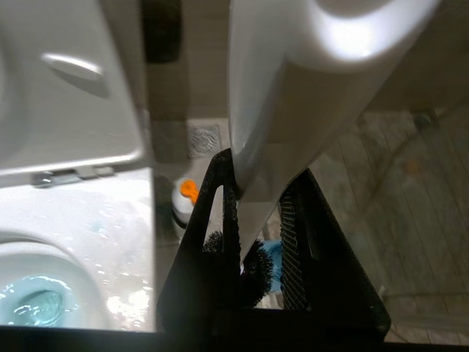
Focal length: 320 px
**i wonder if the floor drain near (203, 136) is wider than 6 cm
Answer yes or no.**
yes

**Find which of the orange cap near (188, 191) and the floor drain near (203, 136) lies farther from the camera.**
the floor drain

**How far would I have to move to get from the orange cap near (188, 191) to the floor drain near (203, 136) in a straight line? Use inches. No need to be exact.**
15 in

